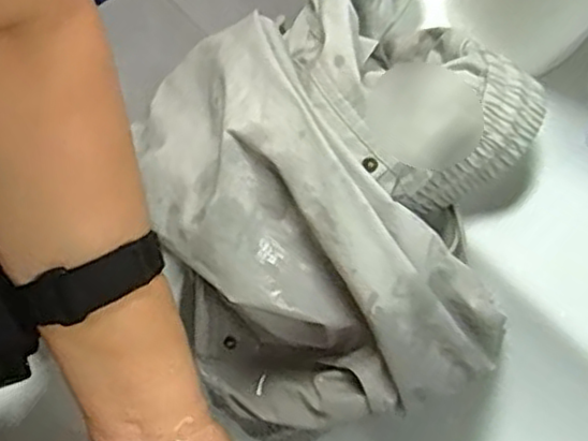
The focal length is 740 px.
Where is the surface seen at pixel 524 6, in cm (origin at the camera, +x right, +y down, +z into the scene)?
(14.4, -13.5, 47.6)

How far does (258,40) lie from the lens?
44.8 centimetres

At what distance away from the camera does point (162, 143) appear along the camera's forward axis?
0.460 metres

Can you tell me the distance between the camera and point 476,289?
0.430 meters

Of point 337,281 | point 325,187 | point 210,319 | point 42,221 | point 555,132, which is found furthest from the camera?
point 555,132

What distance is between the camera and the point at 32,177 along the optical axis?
1.032 feet

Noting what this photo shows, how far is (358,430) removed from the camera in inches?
21.41

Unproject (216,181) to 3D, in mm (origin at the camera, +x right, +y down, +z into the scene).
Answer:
(-44, -22, 409)

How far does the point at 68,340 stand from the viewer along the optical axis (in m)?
0.347

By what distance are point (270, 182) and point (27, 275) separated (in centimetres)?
14.6

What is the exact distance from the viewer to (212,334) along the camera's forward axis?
48.2 centimetres

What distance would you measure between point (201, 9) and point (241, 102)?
47.78 inches

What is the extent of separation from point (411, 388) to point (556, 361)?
0.131 metres

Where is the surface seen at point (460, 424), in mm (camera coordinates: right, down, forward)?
(115, 141, 530)

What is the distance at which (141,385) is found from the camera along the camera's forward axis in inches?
13.94

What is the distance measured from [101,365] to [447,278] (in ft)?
0.647

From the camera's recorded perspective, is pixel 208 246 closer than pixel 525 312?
Yes

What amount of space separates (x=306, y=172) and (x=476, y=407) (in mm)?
236

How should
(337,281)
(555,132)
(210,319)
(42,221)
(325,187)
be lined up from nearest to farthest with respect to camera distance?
(42,221), (325,187), (337,281), (210,319), (555,132)

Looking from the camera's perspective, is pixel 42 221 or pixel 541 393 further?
pixel 541 393

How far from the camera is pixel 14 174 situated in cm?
31.3

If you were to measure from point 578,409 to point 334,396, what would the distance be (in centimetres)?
16.5

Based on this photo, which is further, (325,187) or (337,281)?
(337,281)
